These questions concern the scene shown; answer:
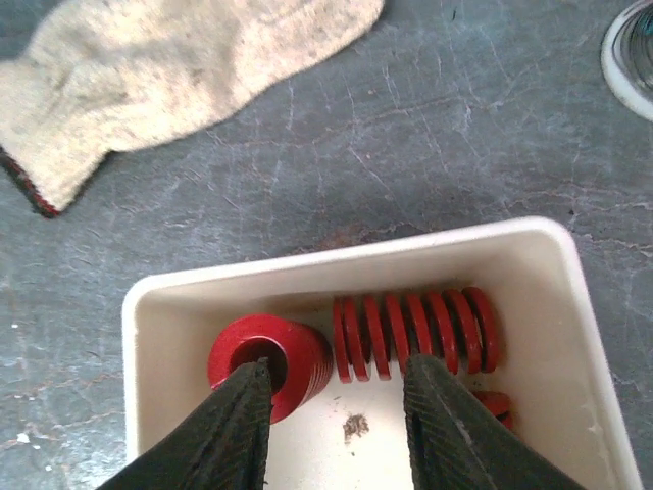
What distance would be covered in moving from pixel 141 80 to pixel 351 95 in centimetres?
9.1

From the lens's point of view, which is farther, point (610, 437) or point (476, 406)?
point (610, 437)

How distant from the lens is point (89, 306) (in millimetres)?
173

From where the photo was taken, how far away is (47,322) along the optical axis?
174 millimetres

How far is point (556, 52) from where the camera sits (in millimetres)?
173

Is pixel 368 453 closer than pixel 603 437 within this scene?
No

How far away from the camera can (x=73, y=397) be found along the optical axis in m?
0.166

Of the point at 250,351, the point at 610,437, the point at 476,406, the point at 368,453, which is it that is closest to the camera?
the point at 476,406

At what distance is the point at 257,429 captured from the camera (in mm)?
82

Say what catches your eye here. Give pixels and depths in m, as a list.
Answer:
- shorter red spring [296, 358]: 0.108 m
- large spring [416, 334]: 0.127 m
- white tray [153, 306]: 0.110 m

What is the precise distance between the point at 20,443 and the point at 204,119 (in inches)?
6.22

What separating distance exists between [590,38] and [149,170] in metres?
0.207

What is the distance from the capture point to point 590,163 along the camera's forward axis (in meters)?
0.162

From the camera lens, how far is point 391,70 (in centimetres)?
18.0

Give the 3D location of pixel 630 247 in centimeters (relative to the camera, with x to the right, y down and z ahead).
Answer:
(12.0, 0.2, 15.4)

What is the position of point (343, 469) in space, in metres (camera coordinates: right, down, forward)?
(0.007, 0.084, 0.146)

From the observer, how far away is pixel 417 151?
171 millimetres

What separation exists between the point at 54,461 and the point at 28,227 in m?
0.104
